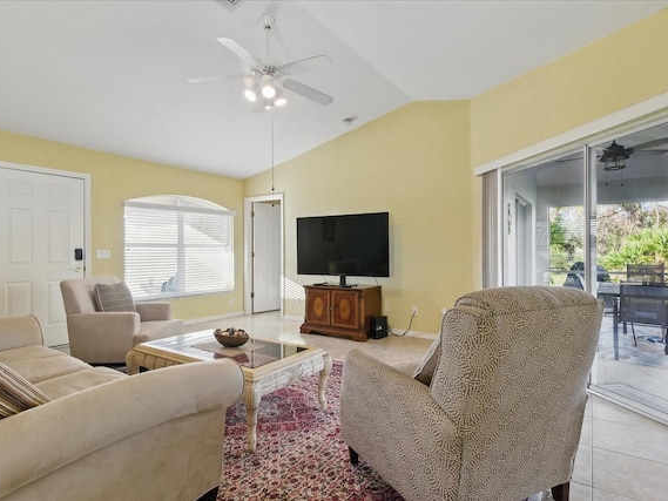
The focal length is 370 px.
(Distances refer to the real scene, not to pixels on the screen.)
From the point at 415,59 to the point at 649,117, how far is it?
6.36 feet

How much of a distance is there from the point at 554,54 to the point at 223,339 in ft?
11.4

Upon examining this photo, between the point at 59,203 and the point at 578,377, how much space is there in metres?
5.22

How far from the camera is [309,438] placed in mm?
2219

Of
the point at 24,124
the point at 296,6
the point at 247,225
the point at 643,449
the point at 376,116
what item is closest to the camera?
the point at 643,449

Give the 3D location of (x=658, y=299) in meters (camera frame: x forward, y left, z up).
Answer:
(2.55, -2.24, -0.34)

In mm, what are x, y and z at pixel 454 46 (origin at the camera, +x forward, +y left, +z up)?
(3204, -1042, 1761)

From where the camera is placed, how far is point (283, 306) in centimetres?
615

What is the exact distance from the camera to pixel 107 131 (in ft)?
14.1

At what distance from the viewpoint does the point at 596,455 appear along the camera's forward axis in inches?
79.5

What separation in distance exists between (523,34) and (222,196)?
189 inches

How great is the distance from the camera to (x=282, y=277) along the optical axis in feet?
20.0

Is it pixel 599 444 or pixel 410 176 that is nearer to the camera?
pixel 599 444

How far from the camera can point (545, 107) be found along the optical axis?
3.25m

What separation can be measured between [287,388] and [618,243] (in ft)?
9.07

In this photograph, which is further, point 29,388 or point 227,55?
point 227,55

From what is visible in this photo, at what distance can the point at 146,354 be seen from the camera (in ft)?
8.43

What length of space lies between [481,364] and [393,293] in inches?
153

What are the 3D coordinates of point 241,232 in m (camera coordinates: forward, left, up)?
(6.53, 1.61, 0.31)

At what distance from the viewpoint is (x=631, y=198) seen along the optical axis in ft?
8.92

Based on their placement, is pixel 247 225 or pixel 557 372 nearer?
pixel 557 372

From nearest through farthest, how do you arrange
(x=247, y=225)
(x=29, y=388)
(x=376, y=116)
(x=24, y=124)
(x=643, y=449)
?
1. (x=29, y=388)
2. (x=643, y=449)
3. (x=24, y=124)
4. (x=376, y=116)
5. (x=247, y=225)

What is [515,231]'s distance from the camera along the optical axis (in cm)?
400
